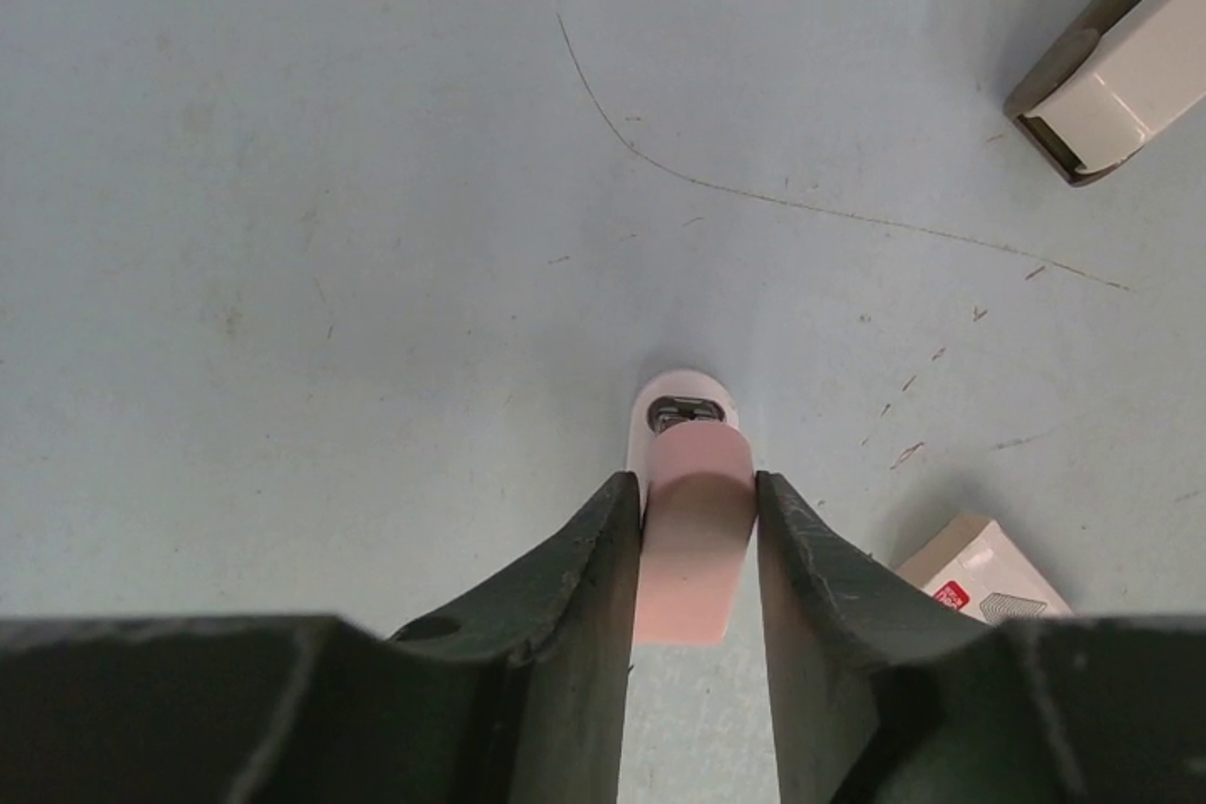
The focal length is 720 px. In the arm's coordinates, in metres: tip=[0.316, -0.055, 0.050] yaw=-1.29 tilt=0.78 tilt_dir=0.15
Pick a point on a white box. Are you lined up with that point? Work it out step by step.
White box: at (968, 568)
Going straight down, the gripper lands at: (696, 490)
Error right in the image ~ 0.075 m
Error up in the image ~ -0.030 m
Image right, in the arm's axes = (cos(yaw), sin(yaw)) = (cos(-1.29), sin(-1.29)) = (0.277, -0.961)
Image up, in the arm's axes = (-sin(yaw), cos(yaw)) = (0.961, 0.277)
Move = error right * image right + error up * image up = 0.075 * (0.277, -0.961) + (-0.030) * (0.961, 0.277) = (-0.008, -0.080) m
Goal = tip + move = (0.316, -0.055) + (-0.008, -0.080) = (0.308, -0.135) m
Distance to move = sqrt((-0.008)**2 + (-0.080)**2) = 0.080 m
Lined up (within 0.02 m)? 0.080 >= 0.02, so no
